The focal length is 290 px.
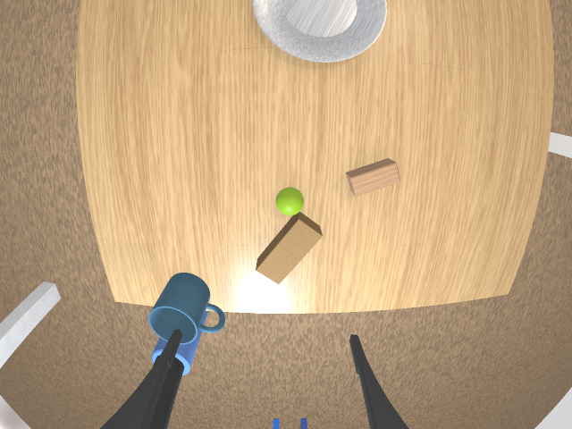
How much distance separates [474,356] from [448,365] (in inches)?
8.90

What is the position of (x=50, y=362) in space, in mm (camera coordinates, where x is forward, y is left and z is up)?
(1690, 2065, -1297)

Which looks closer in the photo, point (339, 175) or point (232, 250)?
point (339, 175)

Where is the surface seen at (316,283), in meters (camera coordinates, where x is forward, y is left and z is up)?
(0.478, -0.052, -0.118)

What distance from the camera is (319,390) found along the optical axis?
5.453ft

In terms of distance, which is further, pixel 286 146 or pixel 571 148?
pixel 571 148

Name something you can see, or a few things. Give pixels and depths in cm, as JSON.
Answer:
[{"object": "box", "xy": [289, 248], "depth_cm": 41.1}, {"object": "plate", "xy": [322, 26], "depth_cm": 33.2}, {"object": "mug", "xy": [188, 301], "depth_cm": 40.7}, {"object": "block", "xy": [373, 177], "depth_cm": 37.8}, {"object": "ball", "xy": [290, 201], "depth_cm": 38.4}]

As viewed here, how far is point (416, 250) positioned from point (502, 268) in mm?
238

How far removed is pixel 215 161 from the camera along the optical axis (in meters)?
0.403

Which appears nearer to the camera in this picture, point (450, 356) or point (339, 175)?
point (339, 175)

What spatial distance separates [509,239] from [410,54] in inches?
16.01

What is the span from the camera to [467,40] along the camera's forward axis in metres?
0.332

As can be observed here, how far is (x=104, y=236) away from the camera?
0.444 metres

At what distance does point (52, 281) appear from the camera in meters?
1.363

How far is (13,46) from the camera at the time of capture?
0.859 meters

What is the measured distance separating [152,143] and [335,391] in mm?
1908

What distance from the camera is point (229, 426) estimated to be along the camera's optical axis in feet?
6.120

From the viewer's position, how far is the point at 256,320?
1425mm
